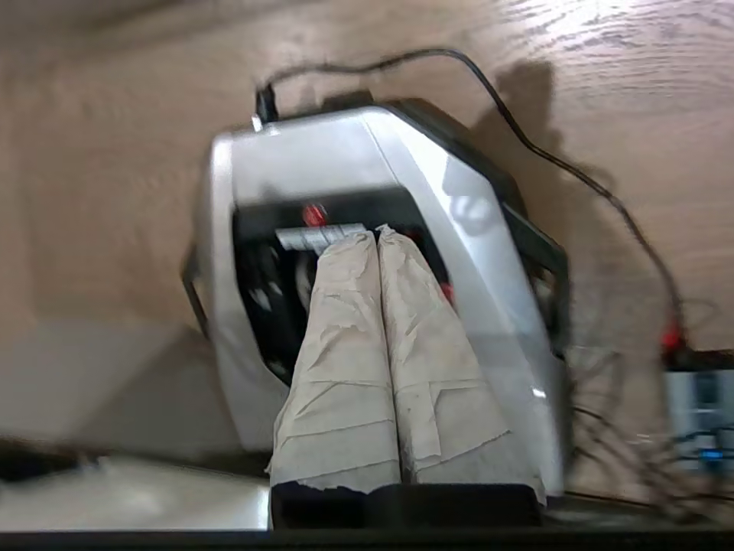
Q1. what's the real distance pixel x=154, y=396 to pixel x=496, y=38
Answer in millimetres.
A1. 960

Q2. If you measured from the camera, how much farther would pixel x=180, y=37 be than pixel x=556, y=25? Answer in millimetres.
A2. 167

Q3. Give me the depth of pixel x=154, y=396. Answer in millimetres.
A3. 1060

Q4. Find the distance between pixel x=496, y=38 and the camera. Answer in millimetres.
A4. 740

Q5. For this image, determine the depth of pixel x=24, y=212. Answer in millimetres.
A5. 1225

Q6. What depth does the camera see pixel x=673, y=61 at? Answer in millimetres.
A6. 695

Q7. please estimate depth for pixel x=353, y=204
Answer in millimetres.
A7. 634

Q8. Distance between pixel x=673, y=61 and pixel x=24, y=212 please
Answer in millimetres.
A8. 1420

